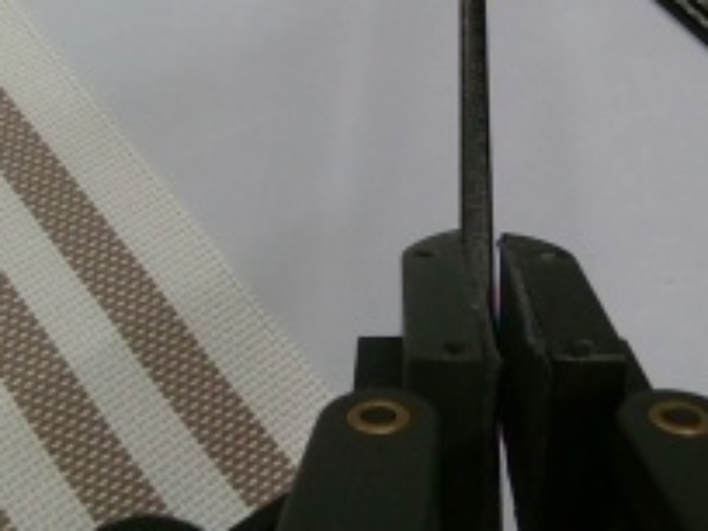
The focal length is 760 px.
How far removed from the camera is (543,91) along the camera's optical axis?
186 millimetres

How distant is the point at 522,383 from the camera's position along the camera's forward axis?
8.4 centimetres

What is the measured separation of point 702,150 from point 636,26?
40 mm

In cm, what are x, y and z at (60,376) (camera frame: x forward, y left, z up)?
(15.3, 5.7, -2.2)

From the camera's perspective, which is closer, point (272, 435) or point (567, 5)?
point (272, 435)

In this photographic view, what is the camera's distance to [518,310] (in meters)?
0.087

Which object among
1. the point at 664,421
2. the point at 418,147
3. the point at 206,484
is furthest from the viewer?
the point at 418,147

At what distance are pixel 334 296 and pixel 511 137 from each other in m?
0.059

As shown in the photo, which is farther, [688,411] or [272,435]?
[272,435]

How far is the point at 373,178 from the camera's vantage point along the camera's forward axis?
17.4 cm

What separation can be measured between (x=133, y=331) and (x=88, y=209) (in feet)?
0.100

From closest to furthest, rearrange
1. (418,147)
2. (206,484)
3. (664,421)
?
(664,421) → (206,484) → (418,147)

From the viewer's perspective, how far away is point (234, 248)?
0.545 ft

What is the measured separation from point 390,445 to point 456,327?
1.8 cm

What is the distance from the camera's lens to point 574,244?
169 millimetres

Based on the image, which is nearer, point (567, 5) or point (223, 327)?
point (223, 327)

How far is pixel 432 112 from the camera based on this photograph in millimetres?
182

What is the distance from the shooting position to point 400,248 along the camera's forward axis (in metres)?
0.167

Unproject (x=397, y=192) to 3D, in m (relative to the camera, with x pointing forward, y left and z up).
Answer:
(0.173, -0.010, 0.017)

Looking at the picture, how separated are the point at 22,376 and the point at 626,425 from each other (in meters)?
0.123

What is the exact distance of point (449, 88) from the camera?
0.185 m

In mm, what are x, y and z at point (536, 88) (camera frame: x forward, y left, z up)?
(186, -46, 45)
